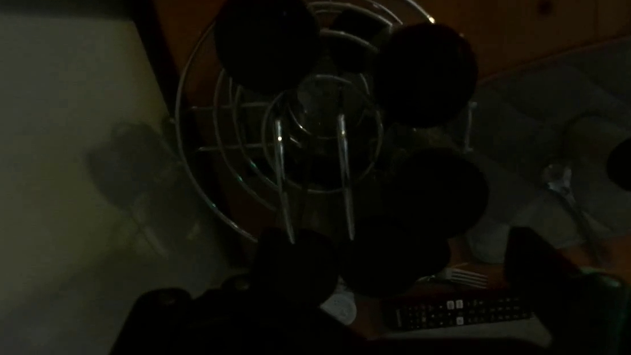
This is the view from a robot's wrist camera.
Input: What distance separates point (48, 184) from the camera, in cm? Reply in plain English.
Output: Roughly 27 cm.
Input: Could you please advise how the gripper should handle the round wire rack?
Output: Grip it gently by a sturdy wire and lift it slowly so that anything resting on it doesn't fall.
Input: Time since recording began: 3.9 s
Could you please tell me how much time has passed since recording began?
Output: 3.9 seconds
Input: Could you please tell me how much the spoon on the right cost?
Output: I'm sorry, but I can't tell the spoon's price from a photo.
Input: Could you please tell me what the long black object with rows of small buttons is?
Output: A remote control
